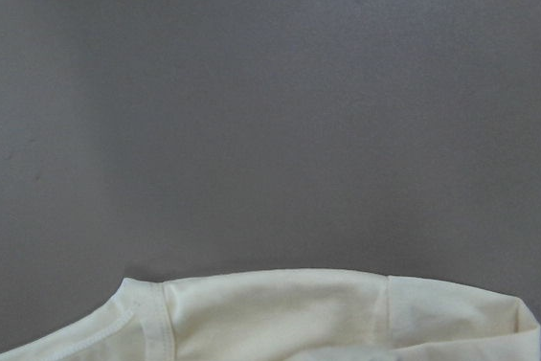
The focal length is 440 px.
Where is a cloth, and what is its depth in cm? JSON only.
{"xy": [241, 341], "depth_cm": 22.8}
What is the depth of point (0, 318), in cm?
26.0
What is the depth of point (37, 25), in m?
0.25
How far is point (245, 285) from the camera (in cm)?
22.7
